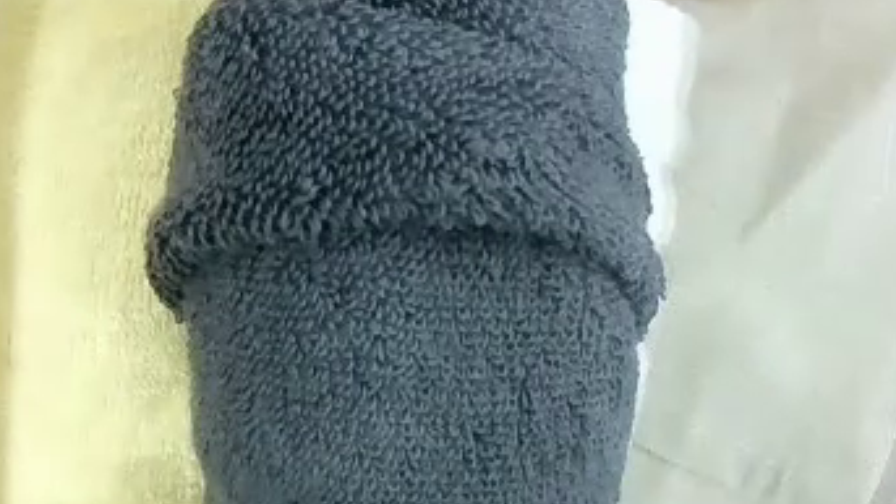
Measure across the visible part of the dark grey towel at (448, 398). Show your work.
Physical span ≈ 6.1 cm
Edge pixels: (190, 392), (632, 403)
Span in pixels = sqrt((632 - 190)^2 + (403 - 392)^2) = 442 px
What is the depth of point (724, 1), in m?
0.235
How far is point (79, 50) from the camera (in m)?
0.158
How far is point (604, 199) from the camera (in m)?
0.118
